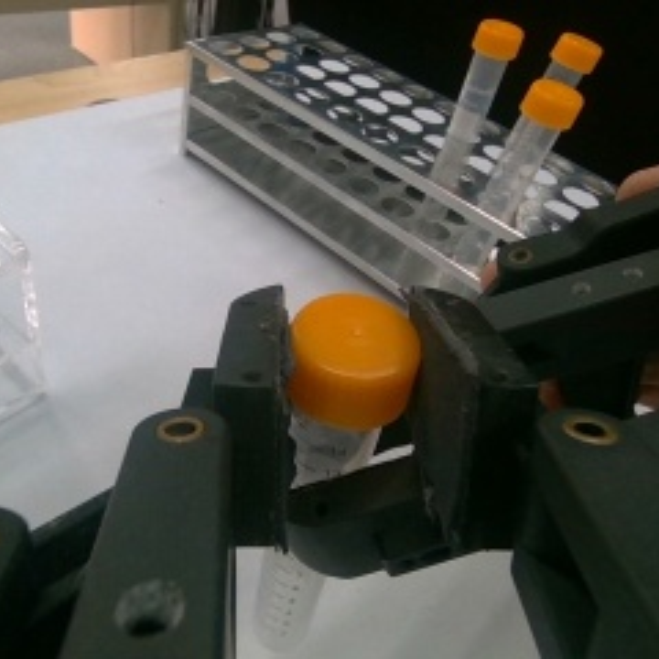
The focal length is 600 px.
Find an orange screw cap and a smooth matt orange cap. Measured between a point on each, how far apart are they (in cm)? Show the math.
Orange screw cap: pixel (575, 50), depth ≈ 28.5 cm
Smooth matt orange cap: pixel (553, 102), depth ≈ 23.0 cm
Difference across the image ≈ 5.8 cm
Depth difference = 28.5 - 23.0 = 5.5 cm
Straight-line distance = √(difference across the image² + depth difference²) = √(5.8² + 5.5²) = 8.0 cm
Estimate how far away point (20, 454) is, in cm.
22.0
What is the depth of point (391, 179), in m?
0.331
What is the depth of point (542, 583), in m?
0.073
